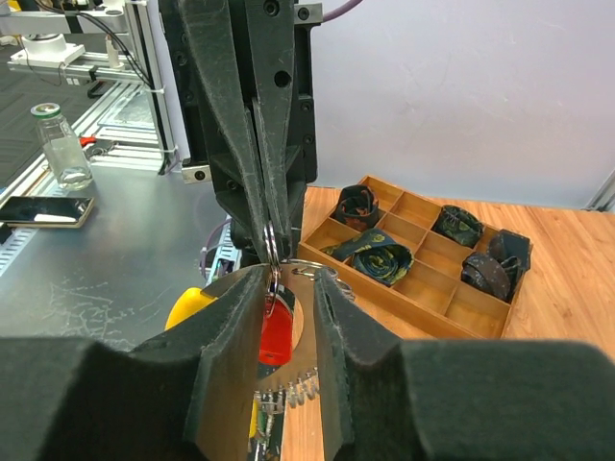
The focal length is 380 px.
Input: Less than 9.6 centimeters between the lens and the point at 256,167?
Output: No
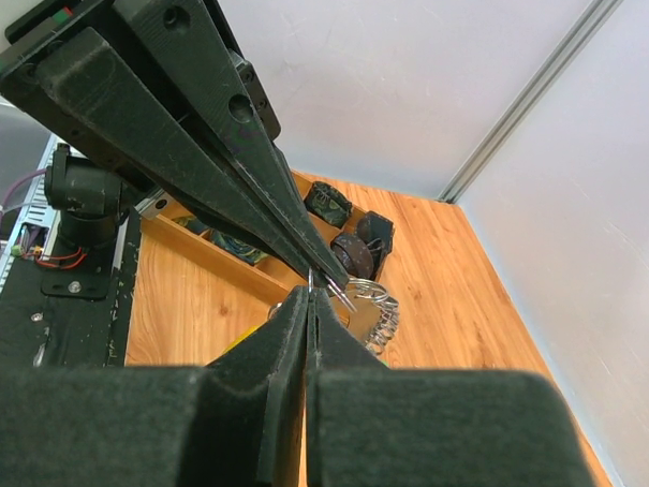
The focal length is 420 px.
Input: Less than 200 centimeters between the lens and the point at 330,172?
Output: Yes
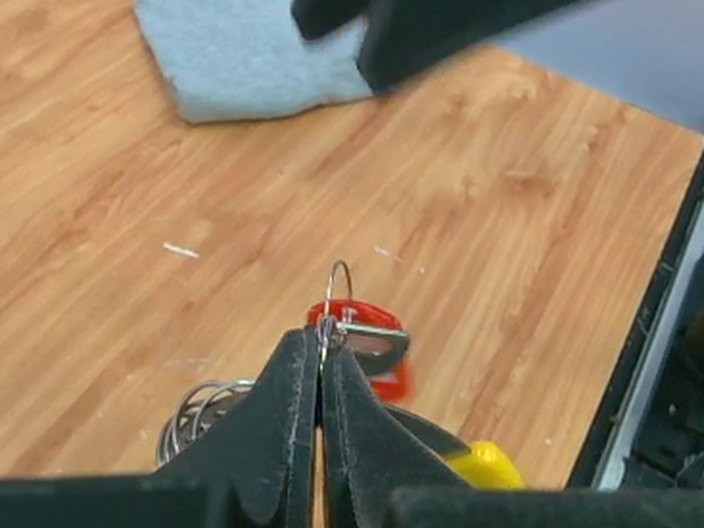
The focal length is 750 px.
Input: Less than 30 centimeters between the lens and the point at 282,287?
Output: No
